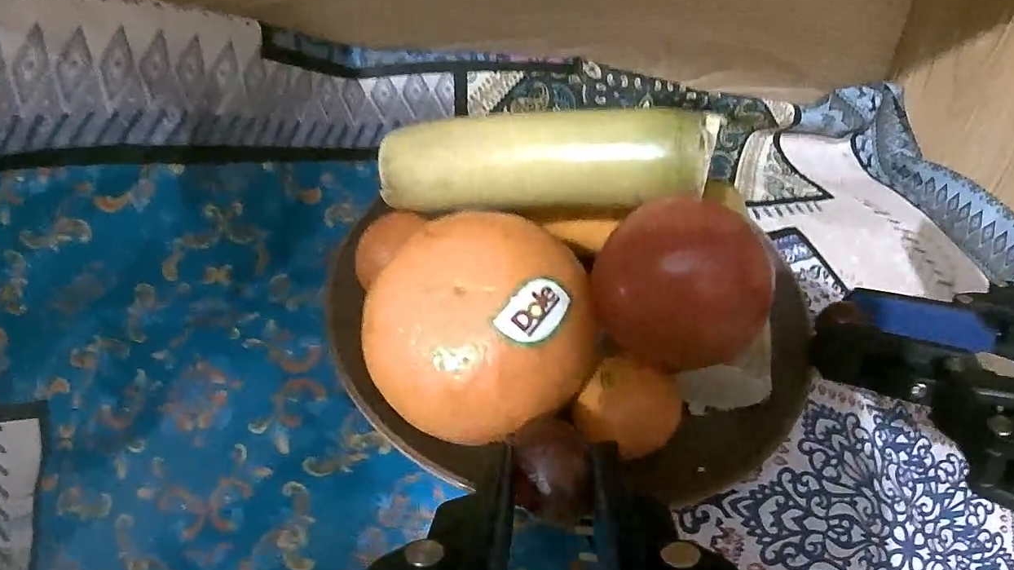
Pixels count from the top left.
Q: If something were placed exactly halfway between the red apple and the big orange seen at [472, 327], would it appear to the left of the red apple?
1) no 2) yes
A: 2
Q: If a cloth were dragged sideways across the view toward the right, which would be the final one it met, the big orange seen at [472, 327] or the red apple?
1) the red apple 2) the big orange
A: 1
